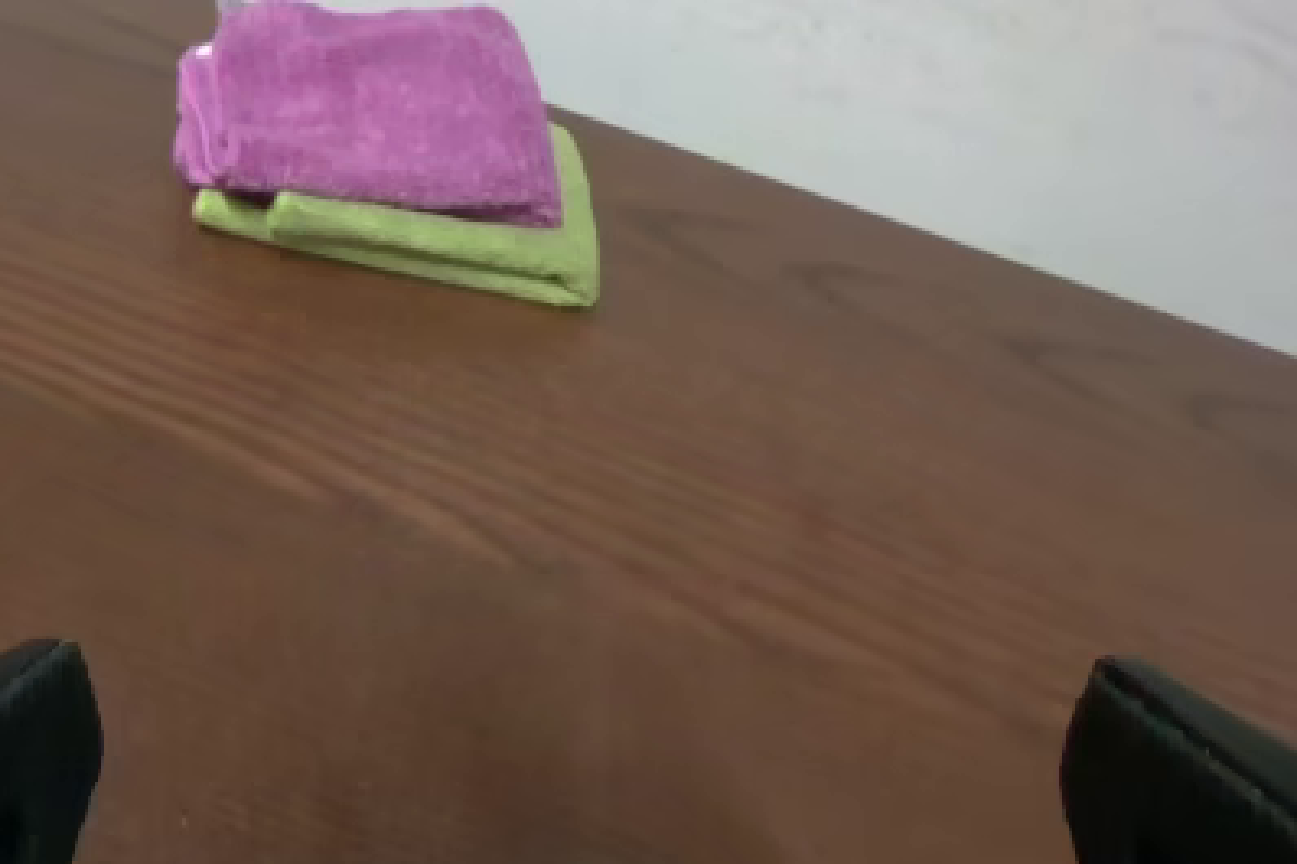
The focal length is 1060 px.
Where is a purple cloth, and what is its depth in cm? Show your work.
Location: (376, 109)
Endpoints: (182, 80), (545, 120)
Span in the image = √((545 − 182)² + (120 − 80)²) = 365 px
Actual span ≈ 15.5 cm
Depth = focal length × actual span ÷ span in the image = 1060 × 15.5 ÷ 365 = 45.0 cm
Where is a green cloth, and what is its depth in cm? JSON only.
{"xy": [526, 262], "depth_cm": 43.8}
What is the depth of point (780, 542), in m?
0.368
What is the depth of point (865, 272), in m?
0.557
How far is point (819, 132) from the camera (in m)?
0.636
